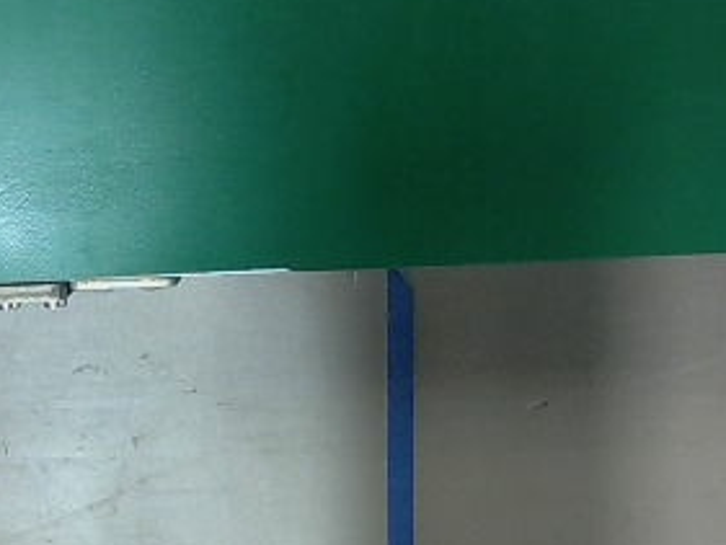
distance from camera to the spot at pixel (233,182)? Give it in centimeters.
37.4
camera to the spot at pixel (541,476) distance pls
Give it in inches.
18.4
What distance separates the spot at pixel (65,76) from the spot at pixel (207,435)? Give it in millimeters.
156
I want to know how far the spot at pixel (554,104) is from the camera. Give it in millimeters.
375
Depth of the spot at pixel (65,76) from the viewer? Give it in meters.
0.367
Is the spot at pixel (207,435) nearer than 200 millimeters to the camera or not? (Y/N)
N.
